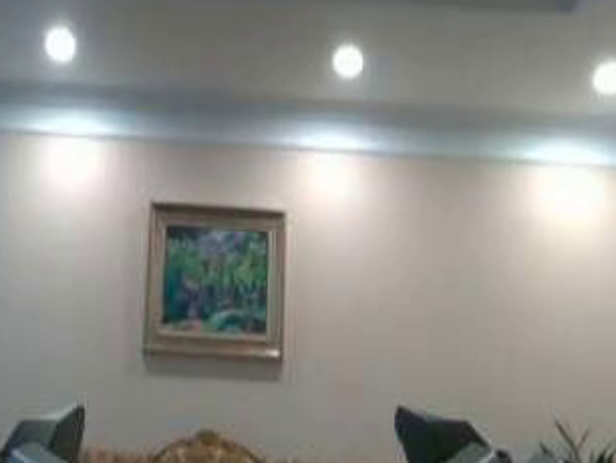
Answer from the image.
The camera sees pixel (490,41) at a depth of 3.38 meters.
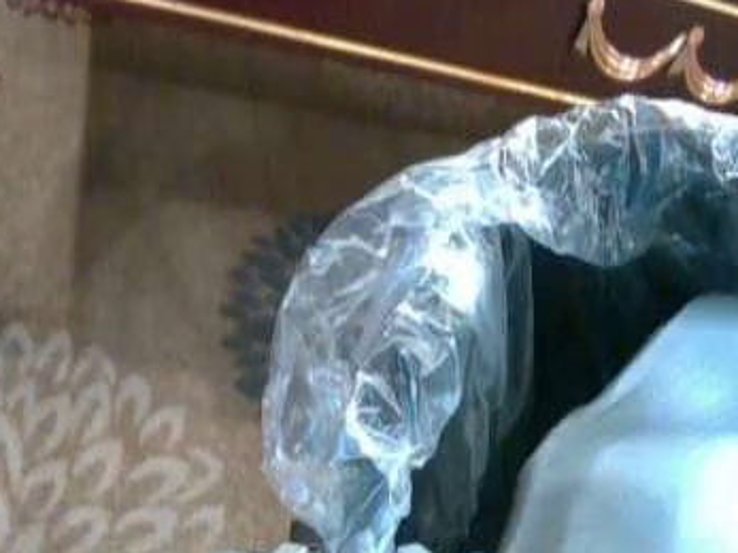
The camera sees pixel (354,449) at a depth of 0.16 meters.
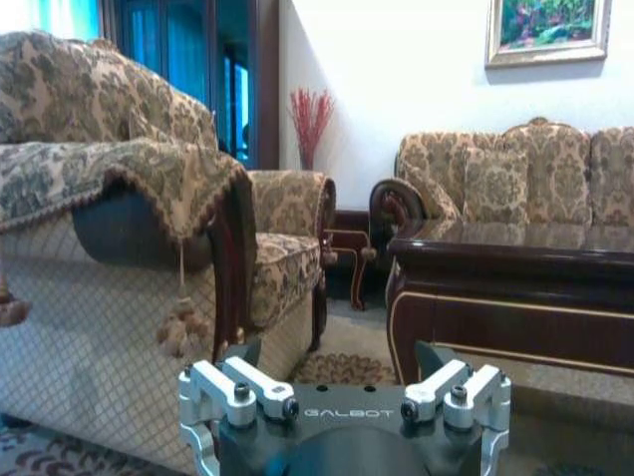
The camera sees pixel (19,220) at a depth of 0.73 meters.
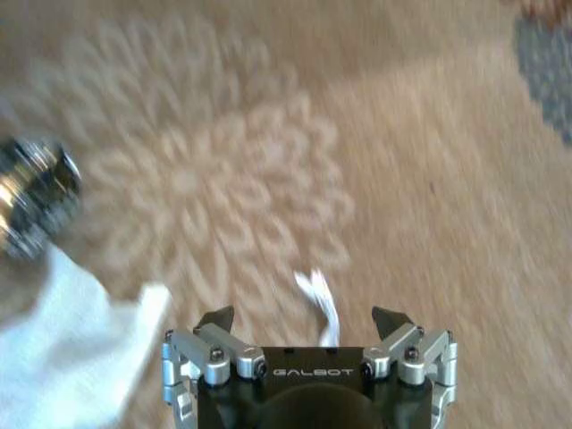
The camera sees pixel (252,365) at a depth of 0.13 meters.
